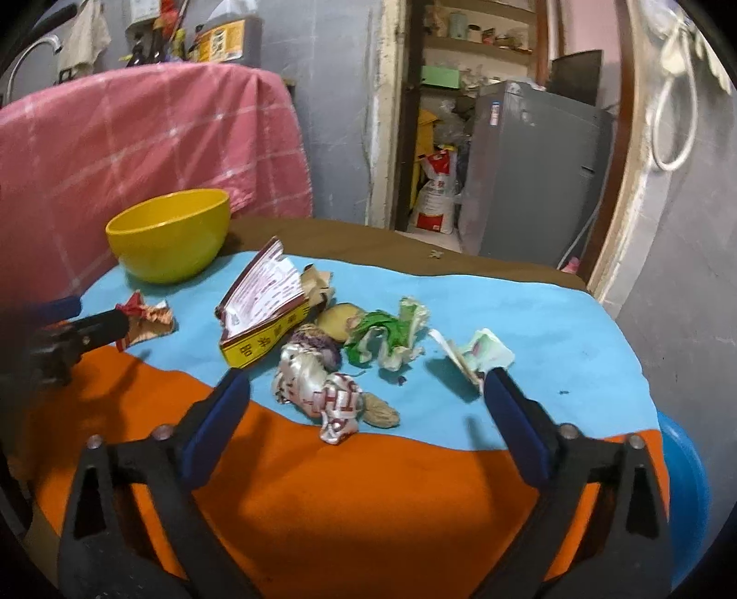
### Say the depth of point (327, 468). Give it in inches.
around 4.1 inches

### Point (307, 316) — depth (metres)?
around 0.176 metres

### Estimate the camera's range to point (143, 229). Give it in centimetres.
around 17.0 centimetres

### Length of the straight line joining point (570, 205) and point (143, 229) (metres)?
around 1.224 metres

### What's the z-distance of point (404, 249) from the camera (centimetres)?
around 26.3 centimetres

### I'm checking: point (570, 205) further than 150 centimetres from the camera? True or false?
false

